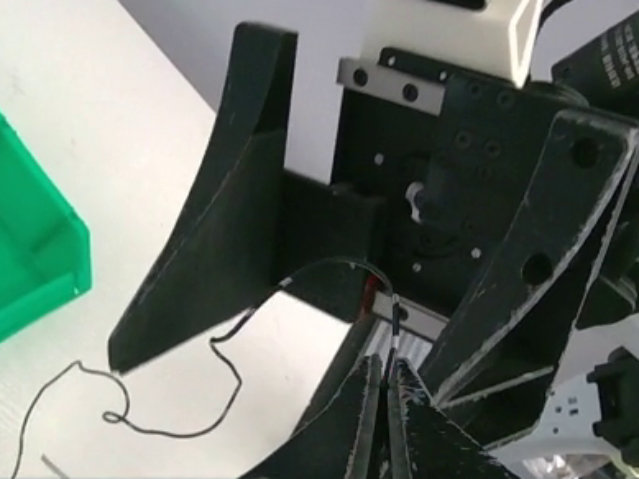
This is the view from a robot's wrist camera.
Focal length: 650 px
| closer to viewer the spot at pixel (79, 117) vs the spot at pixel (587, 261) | the spot at pixel (587, 261) |
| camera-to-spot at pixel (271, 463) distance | 8.4 cm |
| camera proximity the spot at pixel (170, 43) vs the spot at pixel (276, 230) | the spot at pixel (276, 230) |
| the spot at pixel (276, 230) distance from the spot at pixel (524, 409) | 11.3 cm |
